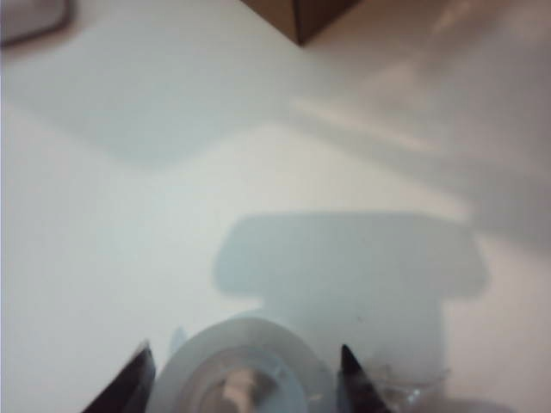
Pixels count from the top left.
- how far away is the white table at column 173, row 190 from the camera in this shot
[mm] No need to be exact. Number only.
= 143
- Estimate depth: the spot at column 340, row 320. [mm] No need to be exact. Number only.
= 120
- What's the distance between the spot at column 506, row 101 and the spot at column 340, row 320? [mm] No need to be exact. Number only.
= 100
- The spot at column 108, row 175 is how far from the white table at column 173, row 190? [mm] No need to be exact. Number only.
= 27
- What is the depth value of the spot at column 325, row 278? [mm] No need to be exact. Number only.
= 126
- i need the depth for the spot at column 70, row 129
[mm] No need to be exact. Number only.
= 157
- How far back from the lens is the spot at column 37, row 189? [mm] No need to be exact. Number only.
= 149
